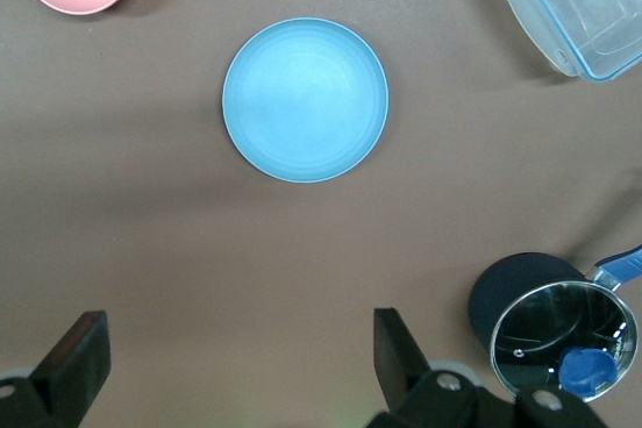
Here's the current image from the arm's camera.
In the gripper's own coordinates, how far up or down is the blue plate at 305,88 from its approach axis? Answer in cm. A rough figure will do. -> up: 9
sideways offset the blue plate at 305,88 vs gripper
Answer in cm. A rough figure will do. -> right: 5
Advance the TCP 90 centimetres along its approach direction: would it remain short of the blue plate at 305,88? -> no
